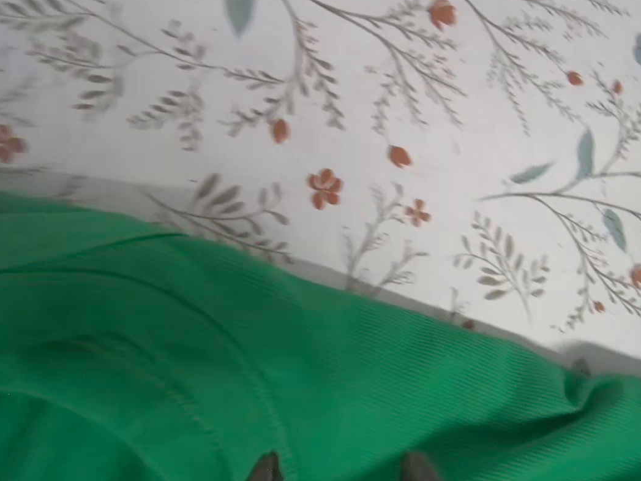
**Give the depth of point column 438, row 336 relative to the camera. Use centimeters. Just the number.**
17

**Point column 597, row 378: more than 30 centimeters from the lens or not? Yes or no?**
no

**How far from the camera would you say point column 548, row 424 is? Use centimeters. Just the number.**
17

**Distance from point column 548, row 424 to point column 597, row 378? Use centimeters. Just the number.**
4

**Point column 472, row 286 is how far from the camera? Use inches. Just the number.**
8

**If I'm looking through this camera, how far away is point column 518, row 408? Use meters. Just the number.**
0.17

